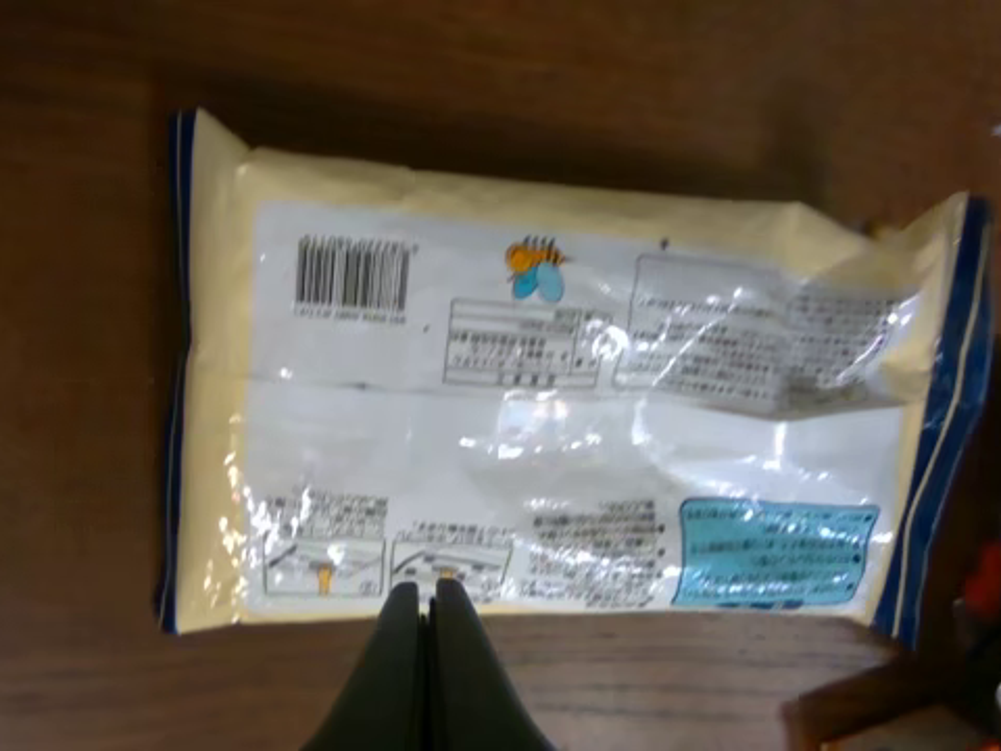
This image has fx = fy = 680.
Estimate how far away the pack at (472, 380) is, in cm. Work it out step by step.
Physical span ≈ 21.9 cm
Endpoints: (187, 371), (981, 396)
Span in the image = √((981 − 187)² + (396 − 371)²) = 794 px
Depth = focal length × physical span ÷ span in the image = 680 × 21.9 ÷ 794 = 18.8 cm
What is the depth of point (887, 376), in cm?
18.5
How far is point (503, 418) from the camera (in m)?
0.170
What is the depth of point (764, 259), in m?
0.178
